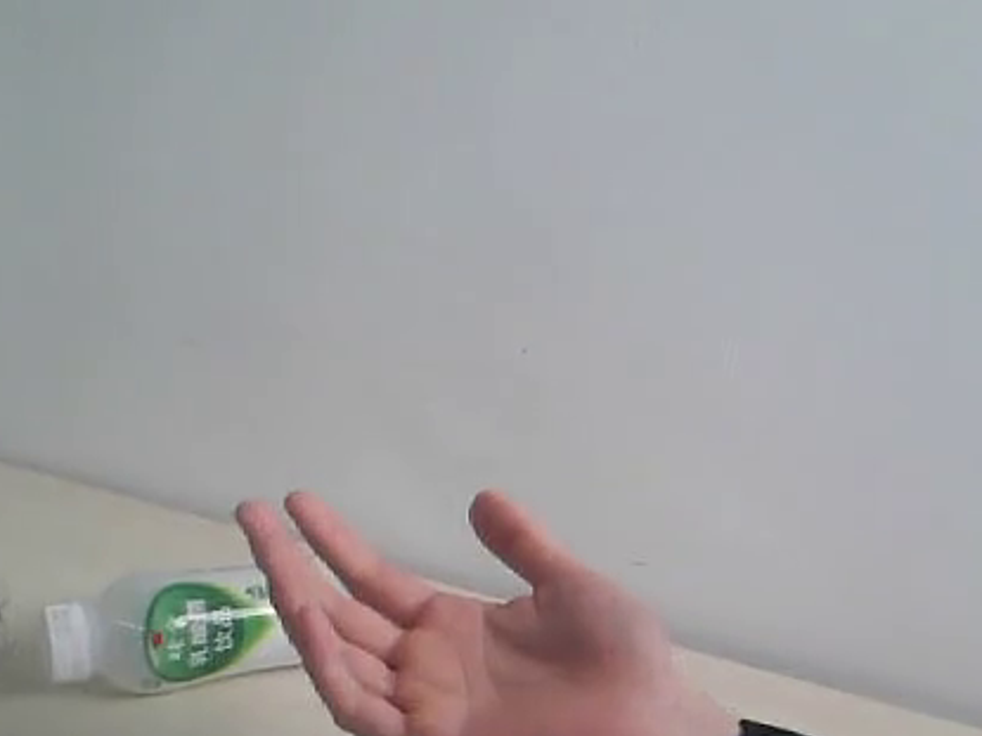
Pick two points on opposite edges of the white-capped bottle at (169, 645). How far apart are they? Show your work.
Physical size: about 6.1 cm
Endpoints: (155, 572), (178, 686)
Apparent size = sqrt((178 - 155)^2 + (686 - 572)^2) = 116 px
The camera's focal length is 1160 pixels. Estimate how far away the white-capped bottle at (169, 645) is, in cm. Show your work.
Depth = focal length * physical size / apparent size = 1160 * 6.1 / 116 = 61.0 cm
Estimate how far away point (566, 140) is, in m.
0.641
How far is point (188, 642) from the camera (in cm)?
60.5
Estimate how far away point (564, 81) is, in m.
0.628
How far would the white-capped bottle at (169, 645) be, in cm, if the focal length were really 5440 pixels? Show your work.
Depth = focal length * physical size / apparent size = 5440 * 6.1 / 116 = 286.1 cm
